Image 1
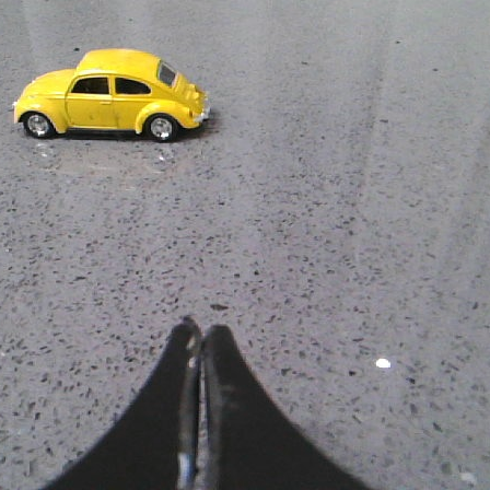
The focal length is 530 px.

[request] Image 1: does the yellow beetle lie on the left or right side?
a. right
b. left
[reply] b
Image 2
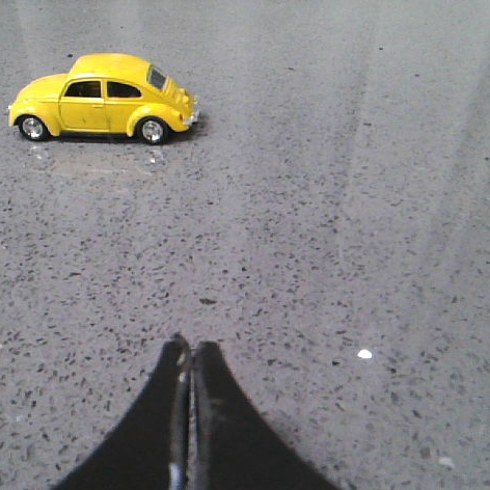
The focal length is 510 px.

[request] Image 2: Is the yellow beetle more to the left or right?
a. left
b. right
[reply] a
